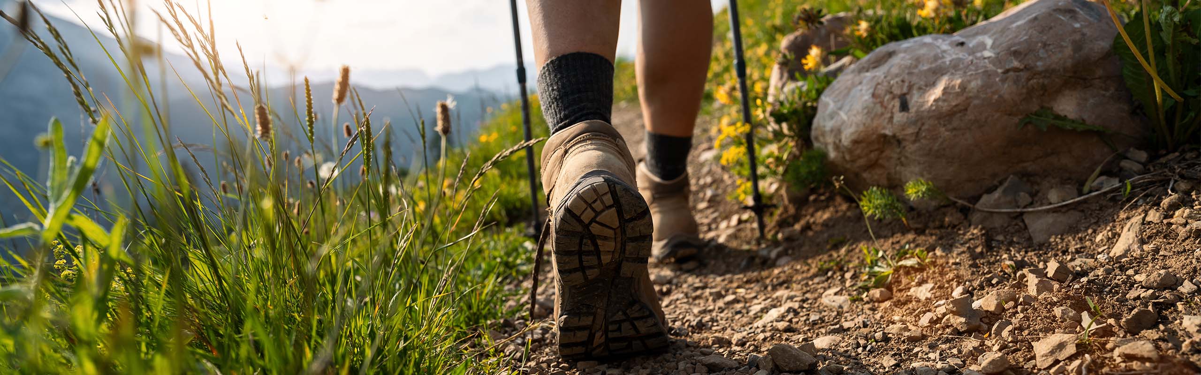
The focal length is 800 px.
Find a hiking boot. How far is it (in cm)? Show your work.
Position in the image: (599, 245)
Opposite edges: (580, 123), (616, 354)
Size in pixels = sqrt((616 - 580)**2 + (354 - 123)**2) = 234 px
Physical size ~ 24.3 cm
Distance = focal length * physical size / size in pixels = 800 * 24.3 / 234 = 83.1 cm
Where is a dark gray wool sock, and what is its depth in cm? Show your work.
Position in the image: (575, 89)
Opposite edges: (544, 117), (610, 62)
Size in pixels = sqrt((610 - 544)**2 + (117 - 62)**2) = 86 px
Physical size ~ 9.8 cm
Distance = focal length * physical size / size in pixels = 800 * 9.8 / 86 = 91.2 cm
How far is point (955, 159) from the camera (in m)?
1.157
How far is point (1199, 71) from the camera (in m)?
0.996
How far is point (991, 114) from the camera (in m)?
1.119
